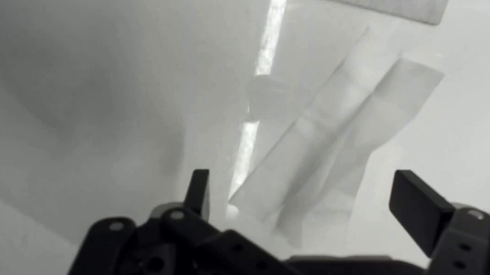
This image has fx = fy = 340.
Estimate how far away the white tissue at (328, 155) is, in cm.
19.8
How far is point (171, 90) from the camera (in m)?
0.16
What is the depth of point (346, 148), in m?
0.20
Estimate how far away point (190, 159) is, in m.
0.18
